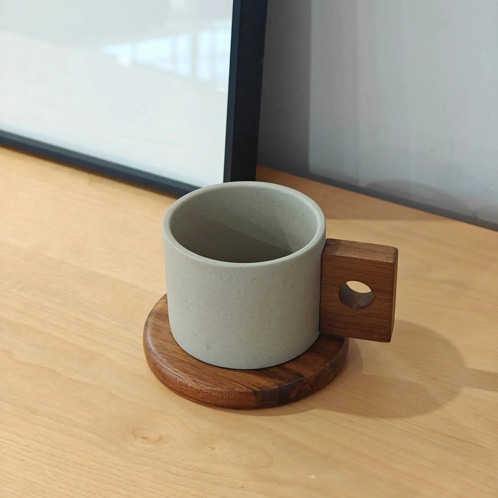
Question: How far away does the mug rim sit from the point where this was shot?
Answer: 55.7 cm

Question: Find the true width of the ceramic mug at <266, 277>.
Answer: 9.8 cm

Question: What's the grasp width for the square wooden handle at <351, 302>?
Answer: 3.9 cm

